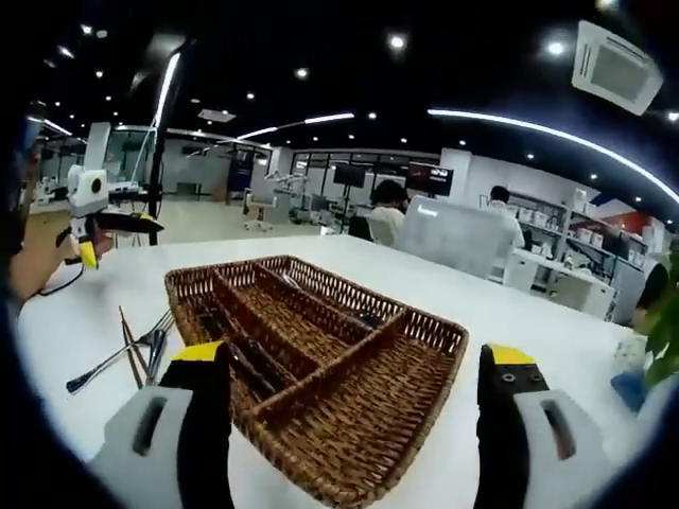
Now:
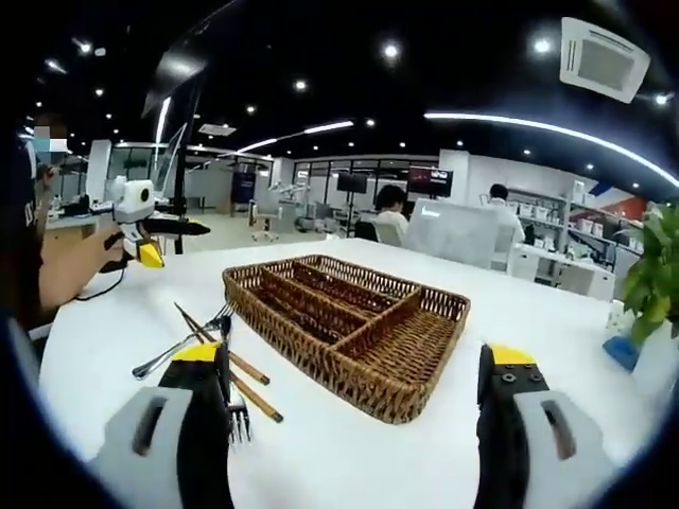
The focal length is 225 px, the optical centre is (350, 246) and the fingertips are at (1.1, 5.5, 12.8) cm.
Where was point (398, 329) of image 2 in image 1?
[368, 367]
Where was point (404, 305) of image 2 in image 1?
[381, 335]
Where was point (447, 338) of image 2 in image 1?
[433, 383]
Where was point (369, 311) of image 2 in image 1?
[334, 337]
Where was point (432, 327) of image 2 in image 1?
[415, 364]
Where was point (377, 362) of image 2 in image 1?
[330, 419]
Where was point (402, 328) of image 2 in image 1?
[374, 365]
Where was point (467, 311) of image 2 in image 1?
[464, 345]
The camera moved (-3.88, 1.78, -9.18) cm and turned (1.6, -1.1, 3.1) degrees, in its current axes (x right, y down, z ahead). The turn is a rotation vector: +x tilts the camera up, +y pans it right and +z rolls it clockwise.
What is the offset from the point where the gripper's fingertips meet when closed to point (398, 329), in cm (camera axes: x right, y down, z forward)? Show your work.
Match in image 1: (368, 367)
Lens distortion: too large to triangulate
Depth by eye ≈ 31.4 cm
Right of the camera ≈ 7.1 cm
Down from the camera ≈ 12.3 cm
From the fingertips = (right, down, depth) - fingertips = (7.1, 12.3, 31.4) - (1.1, 5.5, 12.8) = (6.0, 6.8, 18.6) cm
Would the fingertips close on that exact spot? no
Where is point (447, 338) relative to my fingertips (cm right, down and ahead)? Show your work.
Match in image 1: (433, 383)
Lens distortion: too large to triangulate
Depth by eye ≈ 29.2 cm
Right of the camera ≈ 14.3 cm
Down from the camera ≈ 13.7 cm
From the fingertips = (right, down, depth) - fingertips = (14.3, 13.7, 29.2) - (1.1, 5.5, 12.8) = (13.2, 8.2, 16.4) cm
Would the fingertips close on that exact spot? no
